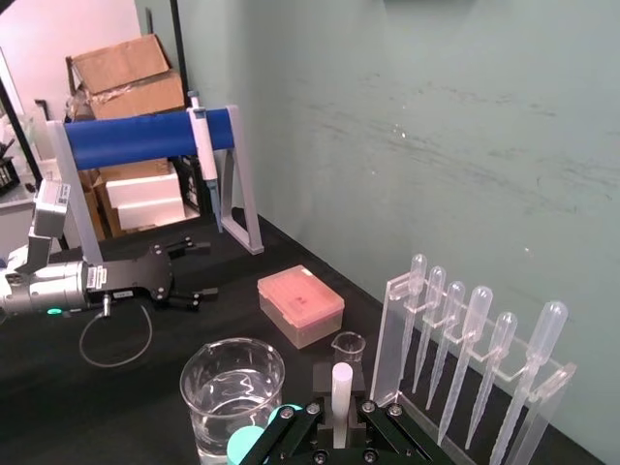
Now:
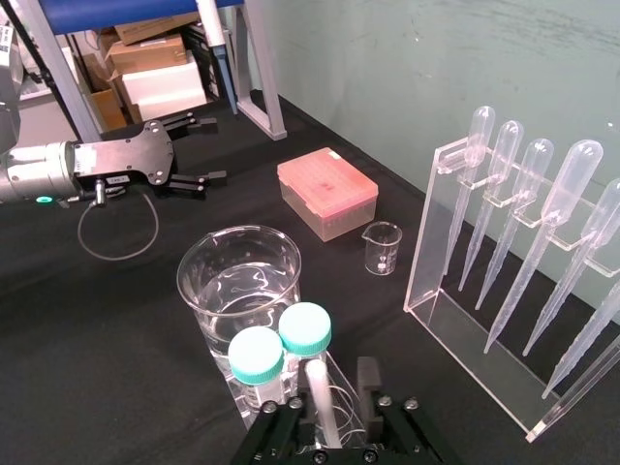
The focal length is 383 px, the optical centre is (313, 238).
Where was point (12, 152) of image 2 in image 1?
[37, 272]
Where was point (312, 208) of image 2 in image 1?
[288, 319]
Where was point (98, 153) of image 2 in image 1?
[108, 271]
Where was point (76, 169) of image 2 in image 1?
[88, 285]
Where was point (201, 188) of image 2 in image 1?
[195, 303]
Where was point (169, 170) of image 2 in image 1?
[169, 286]
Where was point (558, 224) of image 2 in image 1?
[474, 341]
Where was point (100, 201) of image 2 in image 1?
[106, 313]
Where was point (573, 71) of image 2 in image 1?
[493, 208]
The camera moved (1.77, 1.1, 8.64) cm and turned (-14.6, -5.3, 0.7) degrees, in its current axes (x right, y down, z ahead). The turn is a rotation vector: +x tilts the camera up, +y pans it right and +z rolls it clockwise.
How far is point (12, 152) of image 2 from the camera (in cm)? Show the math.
Same point in image 1: (37, 272)
Lens distortion: small
Without the rotation = (37, 272) rotated by (14.6, 5.3, -0.7) degrees = (85, 178)
Shift in x = 85 - 12 = 73 px
Pixels from centre = 85 - 313 = -228 px
Depth = (focal length * move right - pixels from centre * move ahead) / shift = (383 * 1.77 - (-228) * 8.64) / 73 = (677.91 - (-1969.92)) / 73 = 2647.83 / 73 = 36.3 cm
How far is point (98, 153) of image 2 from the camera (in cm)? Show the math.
Same point in image 1: (108, 271)
Lens distortion: small
Without the rotation = (108, 271) rotated by (14.6, 5.3, -0.7) degrees = (150, 176)
Shift in x = 150 - 98 = 52 px
Pixels from centre = 150 - 313 = -163 px
Depth = (focal length * move right - pixels from centre * move ahead) / shift = (383 * 1.77 - (-163) * 8.64) / 52 = (677.91 - (-1408.32)) / 52 = 2086.23 / 52 = 40.1 cm
